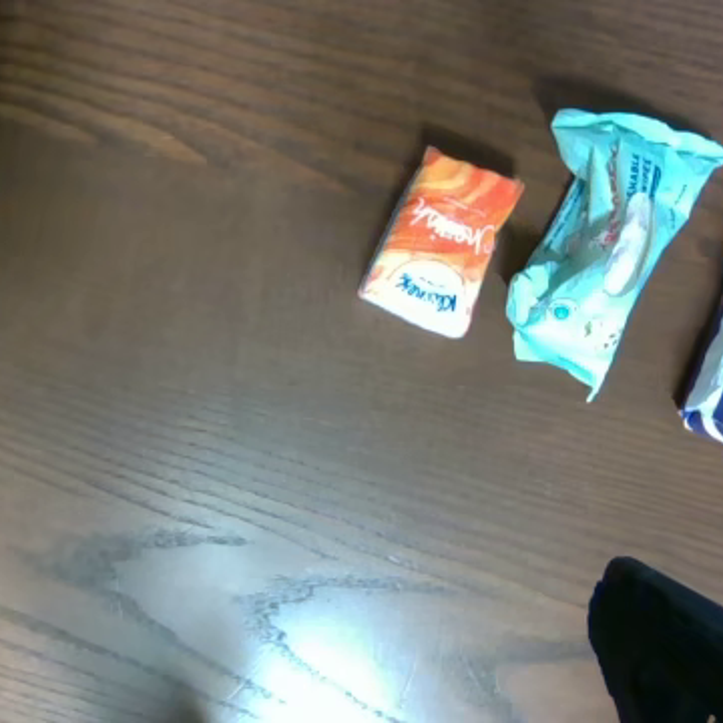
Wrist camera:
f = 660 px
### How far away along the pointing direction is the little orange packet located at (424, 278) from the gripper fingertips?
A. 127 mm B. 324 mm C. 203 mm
C. 203 mm

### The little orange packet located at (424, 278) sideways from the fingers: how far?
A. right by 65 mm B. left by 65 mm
A. right by 65 mm

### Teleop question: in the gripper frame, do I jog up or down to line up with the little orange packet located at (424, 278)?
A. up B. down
B. down

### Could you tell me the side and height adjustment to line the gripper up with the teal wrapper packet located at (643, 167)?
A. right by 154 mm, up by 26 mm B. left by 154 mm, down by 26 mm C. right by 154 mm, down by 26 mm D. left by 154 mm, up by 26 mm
A. right by 154 mm, up by 26 mm

